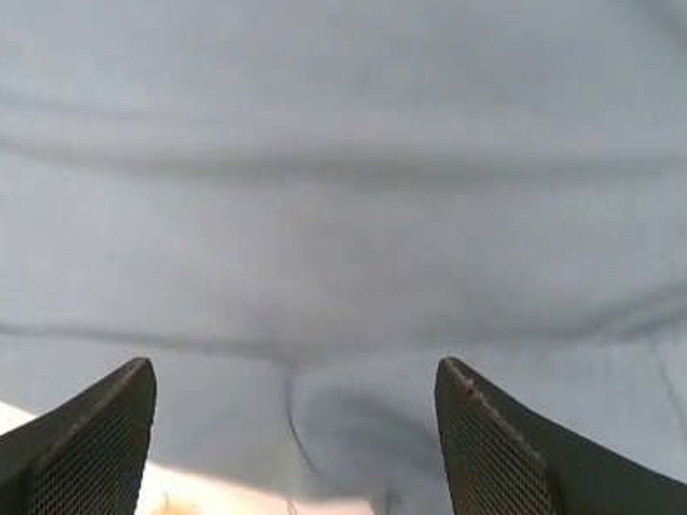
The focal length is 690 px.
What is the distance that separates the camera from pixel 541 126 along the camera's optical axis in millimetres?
218

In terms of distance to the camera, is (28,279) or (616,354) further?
(28,279)

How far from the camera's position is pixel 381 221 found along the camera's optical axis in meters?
0.229

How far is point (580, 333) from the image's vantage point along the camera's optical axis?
22.1cm

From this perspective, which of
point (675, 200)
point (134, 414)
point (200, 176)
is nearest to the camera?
point (134, 414)

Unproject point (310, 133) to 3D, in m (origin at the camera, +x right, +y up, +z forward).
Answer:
(-0.011, 0.041, 0.231)

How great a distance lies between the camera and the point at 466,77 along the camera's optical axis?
0.724ft

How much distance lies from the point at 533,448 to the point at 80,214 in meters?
0.201

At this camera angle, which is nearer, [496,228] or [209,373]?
[496,228]

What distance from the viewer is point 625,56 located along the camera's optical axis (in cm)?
21.2

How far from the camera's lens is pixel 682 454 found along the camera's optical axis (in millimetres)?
218

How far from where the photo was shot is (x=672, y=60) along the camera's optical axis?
21.0cm

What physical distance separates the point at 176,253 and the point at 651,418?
167 millimetres

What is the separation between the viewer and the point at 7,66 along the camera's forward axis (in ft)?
0.814

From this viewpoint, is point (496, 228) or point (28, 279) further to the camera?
point (28, 279)

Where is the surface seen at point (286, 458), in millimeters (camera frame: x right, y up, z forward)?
(-21, -72, 241)

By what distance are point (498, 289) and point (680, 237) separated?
0.056 m

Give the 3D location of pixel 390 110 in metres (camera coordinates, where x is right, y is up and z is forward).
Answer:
(0.015, 0.048, 0.226)

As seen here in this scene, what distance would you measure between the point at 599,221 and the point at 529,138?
34mm

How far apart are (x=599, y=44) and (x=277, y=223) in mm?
115

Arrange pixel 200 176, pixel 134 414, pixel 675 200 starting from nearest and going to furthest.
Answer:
pixel 134 414 → pixel 675 200 → pixel 200 176

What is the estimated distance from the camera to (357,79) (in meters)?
0.227

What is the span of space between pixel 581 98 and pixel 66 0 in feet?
0.589
